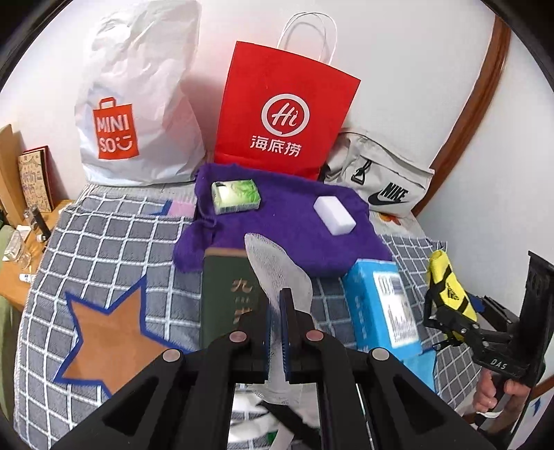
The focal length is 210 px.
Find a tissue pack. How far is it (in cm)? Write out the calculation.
Location: (236, 197)
Endpoints: (212, 198), (259, 193)
Size in the image = √((259 - 212)² + (198 - 193)²) = 47 px
Physical size ≈ 7.9 cm
Distance = focal length × physical size / size in the image = 210 × 7.9 / 47 = 35.3 cm
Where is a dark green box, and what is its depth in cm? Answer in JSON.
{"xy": [229, 298], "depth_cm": 19.8}
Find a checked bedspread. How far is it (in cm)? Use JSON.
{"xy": [104, 249], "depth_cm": 23.8}
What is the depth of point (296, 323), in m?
0.083
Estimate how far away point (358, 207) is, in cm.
43.7
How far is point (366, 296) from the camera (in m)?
0.262
